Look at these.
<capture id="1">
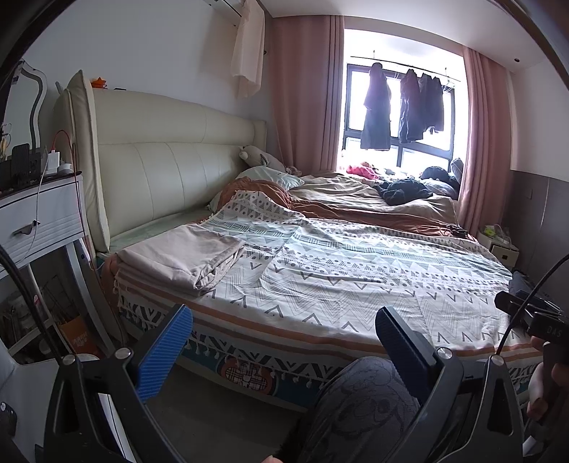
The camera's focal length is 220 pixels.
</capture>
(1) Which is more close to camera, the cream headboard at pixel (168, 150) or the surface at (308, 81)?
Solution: The cream headboard at pixel (168, 150)
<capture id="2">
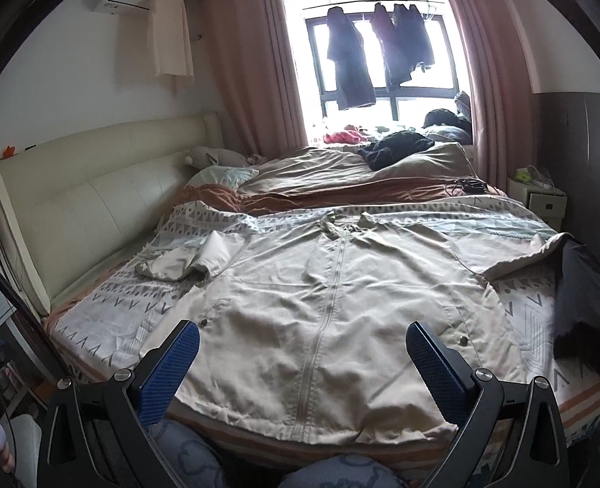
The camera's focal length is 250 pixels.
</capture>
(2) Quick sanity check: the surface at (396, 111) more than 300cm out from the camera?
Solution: No
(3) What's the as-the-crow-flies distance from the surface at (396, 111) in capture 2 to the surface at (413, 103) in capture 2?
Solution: 23.5cm
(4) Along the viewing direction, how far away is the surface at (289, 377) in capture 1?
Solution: 41.4cm
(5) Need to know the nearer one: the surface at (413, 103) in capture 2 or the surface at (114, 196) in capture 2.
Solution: The surface at (114, 196) in capture 2
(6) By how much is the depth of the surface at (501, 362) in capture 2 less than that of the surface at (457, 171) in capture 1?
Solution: 135.1cm
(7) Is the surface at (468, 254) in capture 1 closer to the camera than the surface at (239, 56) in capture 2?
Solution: Yes
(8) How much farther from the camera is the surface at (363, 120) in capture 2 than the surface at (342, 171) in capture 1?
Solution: 38.7cm
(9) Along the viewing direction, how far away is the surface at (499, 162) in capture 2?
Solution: 141.0cm
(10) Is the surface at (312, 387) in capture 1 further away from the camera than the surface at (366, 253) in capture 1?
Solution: No
